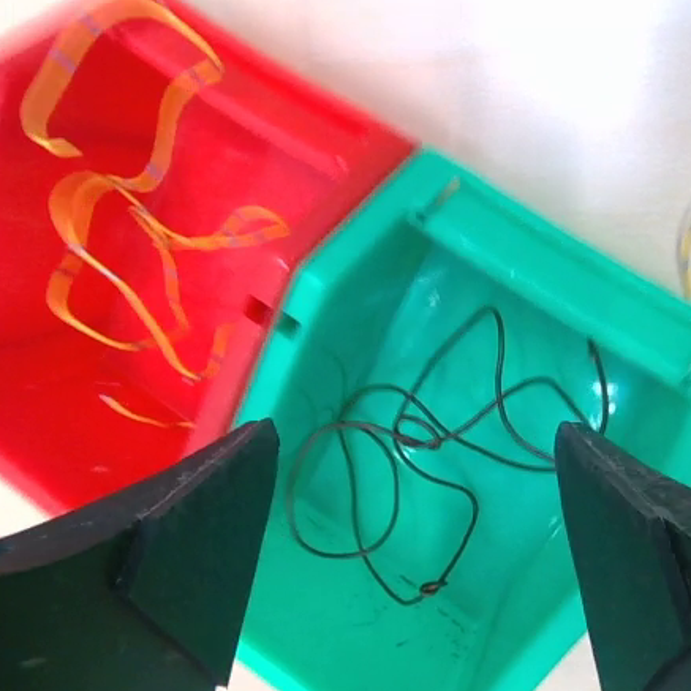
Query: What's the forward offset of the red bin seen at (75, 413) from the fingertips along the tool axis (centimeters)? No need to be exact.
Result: 7 cm from the fingertips.
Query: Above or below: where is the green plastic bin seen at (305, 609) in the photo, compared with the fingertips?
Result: The green plastic bin seen at (305, 609) appears below the fingertips in the photo.
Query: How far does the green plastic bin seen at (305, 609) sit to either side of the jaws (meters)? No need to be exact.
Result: Should be 0.04 m left.
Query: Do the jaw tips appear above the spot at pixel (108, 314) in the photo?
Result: No.
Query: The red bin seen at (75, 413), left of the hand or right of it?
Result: I'm going with left.
